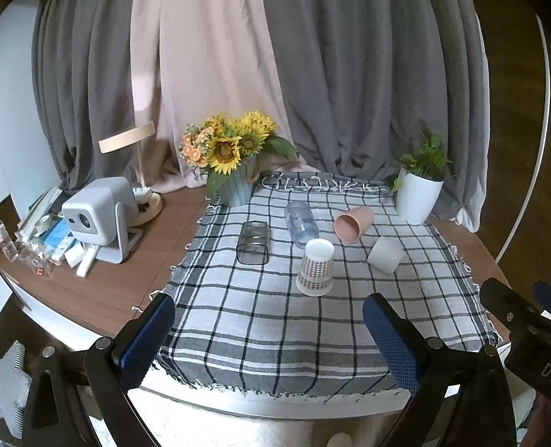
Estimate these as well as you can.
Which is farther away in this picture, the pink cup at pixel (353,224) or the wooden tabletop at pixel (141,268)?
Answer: The pink cup.
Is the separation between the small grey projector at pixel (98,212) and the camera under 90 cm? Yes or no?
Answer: Yes.
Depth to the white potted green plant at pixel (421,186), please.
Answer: Approx. 52.5 cm.
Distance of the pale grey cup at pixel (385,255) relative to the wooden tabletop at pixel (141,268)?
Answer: Approx. 54.3 cm.
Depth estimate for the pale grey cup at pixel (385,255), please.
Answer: Approx. 42.7 cm.
